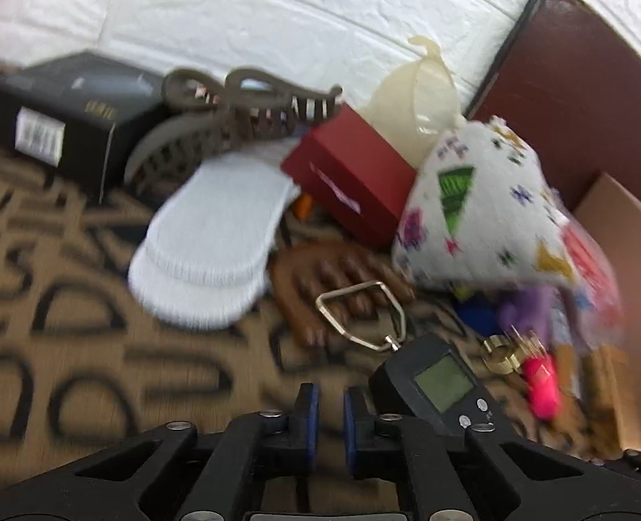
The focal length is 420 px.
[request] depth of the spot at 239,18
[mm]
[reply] 306 millimetres
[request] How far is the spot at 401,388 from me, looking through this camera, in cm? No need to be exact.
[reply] 17 centimetres
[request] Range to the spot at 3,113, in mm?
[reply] 183 millimetres
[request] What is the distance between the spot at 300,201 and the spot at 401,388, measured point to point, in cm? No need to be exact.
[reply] 14 centimetres
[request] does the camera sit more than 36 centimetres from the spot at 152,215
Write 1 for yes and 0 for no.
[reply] 0
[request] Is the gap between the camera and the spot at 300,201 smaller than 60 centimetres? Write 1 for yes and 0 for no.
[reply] 1
